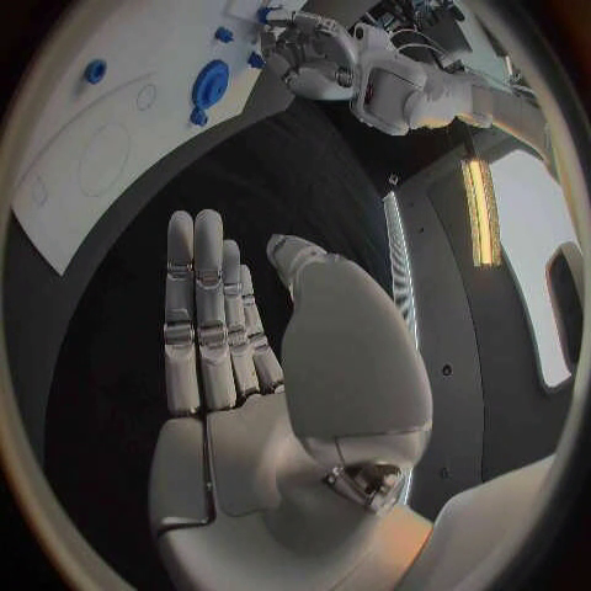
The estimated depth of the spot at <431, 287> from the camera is 1.17 meters.
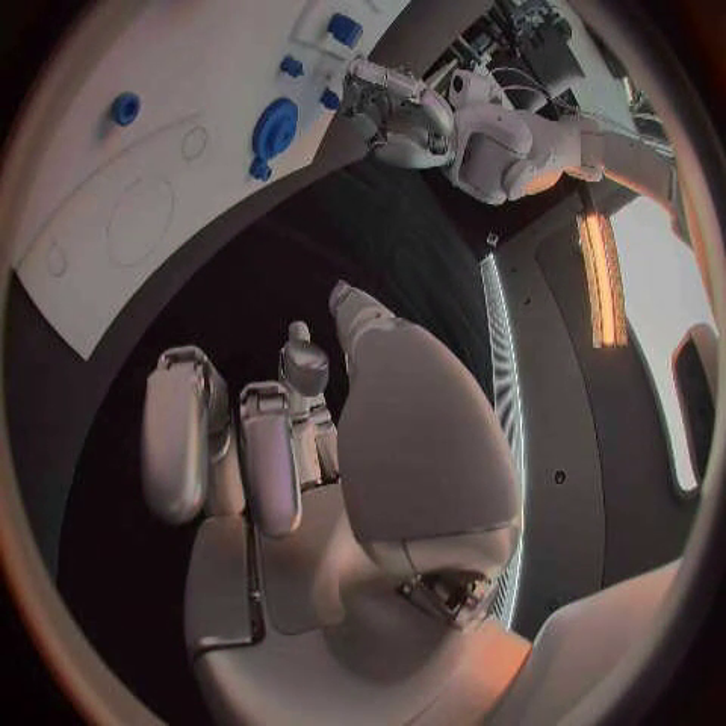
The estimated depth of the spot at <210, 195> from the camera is 0.15 meters.
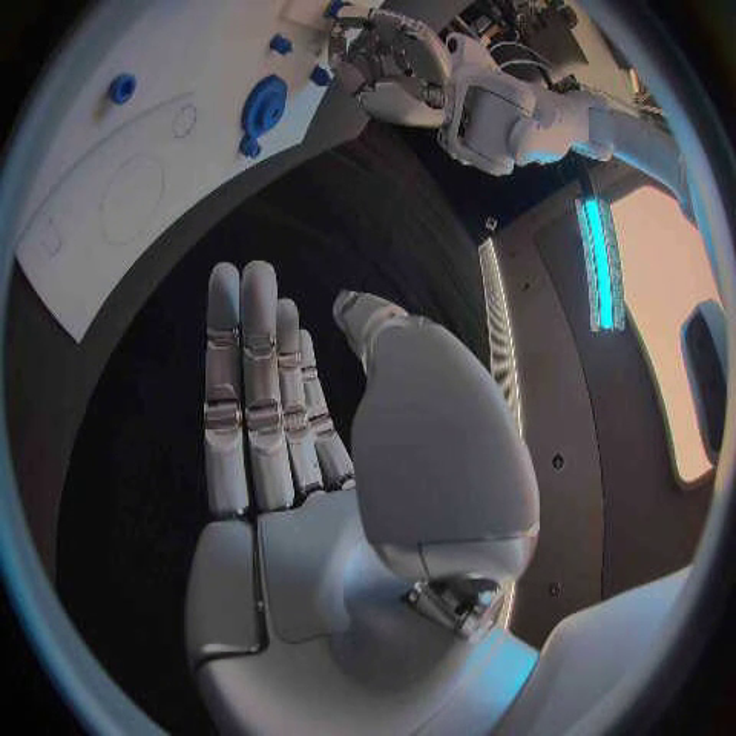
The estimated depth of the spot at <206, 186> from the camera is 0.16 meters.
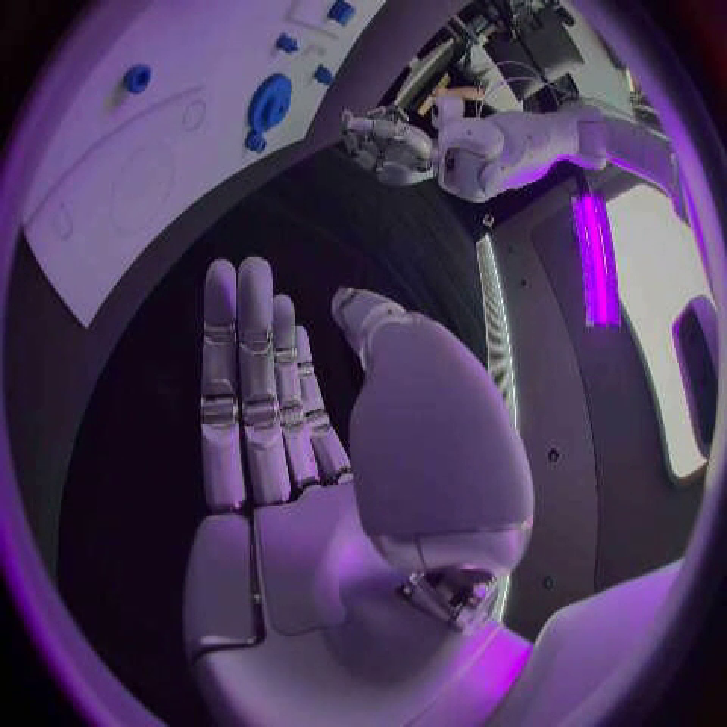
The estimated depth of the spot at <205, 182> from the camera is 0.16 meters.
